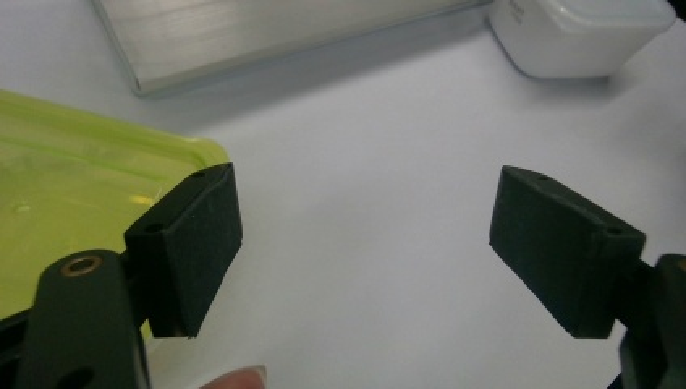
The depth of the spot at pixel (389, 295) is 20.6 cm.
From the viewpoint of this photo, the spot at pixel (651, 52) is 38.8 cm away.
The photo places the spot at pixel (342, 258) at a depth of 21.2 cm.
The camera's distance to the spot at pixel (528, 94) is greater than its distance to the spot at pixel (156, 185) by 10.3 cm.
